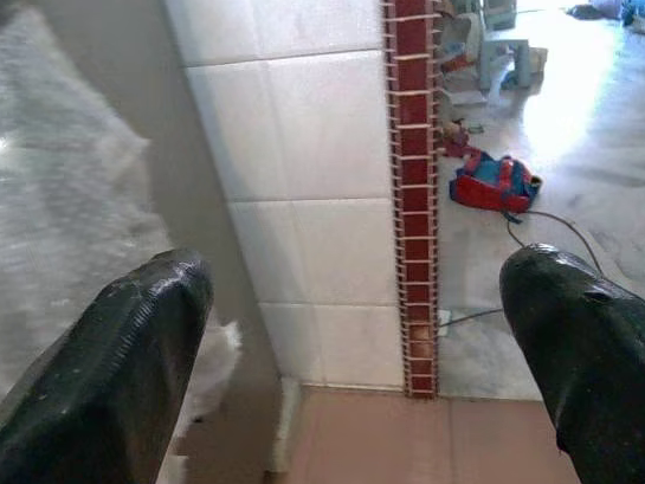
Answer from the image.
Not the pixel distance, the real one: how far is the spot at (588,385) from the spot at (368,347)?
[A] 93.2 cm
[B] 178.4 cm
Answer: A
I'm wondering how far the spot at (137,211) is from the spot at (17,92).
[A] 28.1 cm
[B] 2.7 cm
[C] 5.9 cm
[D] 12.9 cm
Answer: D
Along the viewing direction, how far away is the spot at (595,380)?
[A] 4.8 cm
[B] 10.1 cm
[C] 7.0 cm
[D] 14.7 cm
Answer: C
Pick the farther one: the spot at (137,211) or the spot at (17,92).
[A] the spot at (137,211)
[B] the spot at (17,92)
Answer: A
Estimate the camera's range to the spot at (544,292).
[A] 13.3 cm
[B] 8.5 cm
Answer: B
